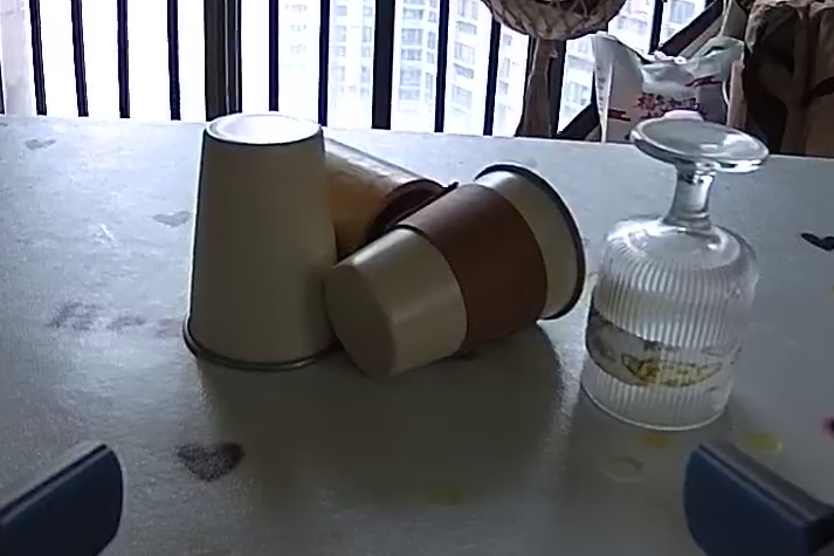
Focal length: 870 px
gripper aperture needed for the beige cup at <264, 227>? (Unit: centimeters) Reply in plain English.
In reality, the beige cup at <264, 227> is 6.5 centimeters wide.
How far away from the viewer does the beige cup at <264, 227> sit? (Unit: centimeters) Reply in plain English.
From the lens, the beige cup at <264, 227> is about 38.5 centimeters away.
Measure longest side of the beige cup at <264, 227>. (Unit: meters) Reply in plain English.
Measured end to end, the beige cup at <264, 227> is approximately 0.118 meters.
